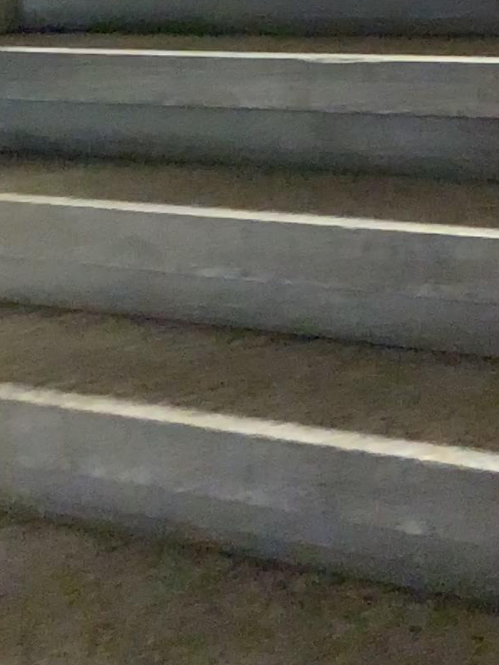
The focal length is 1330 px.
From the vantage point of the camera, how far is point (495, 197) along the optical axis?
1735 mm

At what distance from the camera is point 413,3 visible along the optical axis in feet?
6.95

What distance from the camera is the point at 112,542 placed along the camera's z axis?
5.13 ft

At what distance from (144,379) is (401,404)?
315 mm

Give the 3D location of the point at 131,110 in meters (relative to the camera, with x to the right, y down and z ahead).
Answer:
(-0.18, -0.34, 2.01)

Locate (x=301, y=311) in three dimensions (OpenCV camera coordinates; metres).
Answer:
(0.06, -0.03, 1.69)

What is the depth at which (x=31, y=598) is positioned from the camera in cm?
145

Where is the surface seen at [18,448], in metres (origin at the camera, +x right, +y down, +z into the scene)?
(-0.27, 0.13, 1.57)

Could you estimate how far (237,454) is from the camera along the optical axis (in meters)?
1.44

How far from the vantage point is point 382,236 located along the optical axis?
1.60m

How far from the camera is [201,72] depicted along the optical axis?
1.96 m

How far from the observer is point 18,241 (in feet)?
5.93

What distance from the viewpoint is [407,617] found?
4.60 feet
